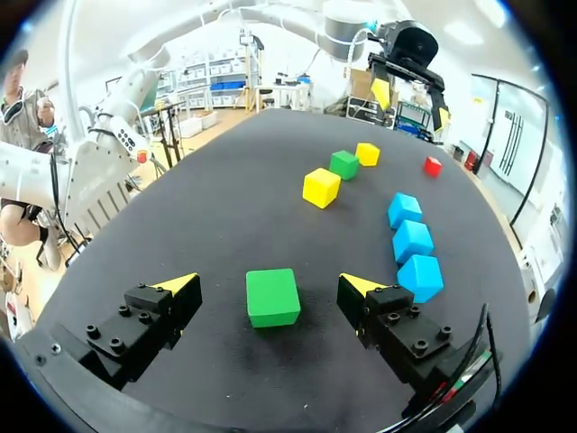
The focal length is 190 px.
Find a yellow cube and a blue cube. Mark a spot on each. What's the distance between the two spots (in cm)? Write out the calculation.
Yellow cube: at (321, 182), depth ≈ 19.3 cm
Blue cube: at (419, 277), depth ≈ 10.5 cm
Offset in the image plane ≈ 9.9 cm
Depth offset = 19.3 − 10.5 = 8.8 cm
Distance = √(offset in the image plane² + depth offset²) = √(9.9² + 8.8²) = 13.2 cm
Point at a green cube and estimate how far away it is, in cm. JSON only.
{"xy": [273, 306], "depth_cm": 9.6}
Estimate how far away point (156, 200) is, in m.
0.21
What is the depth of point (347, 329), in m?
0.11
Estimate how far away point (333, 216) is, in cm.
19.7
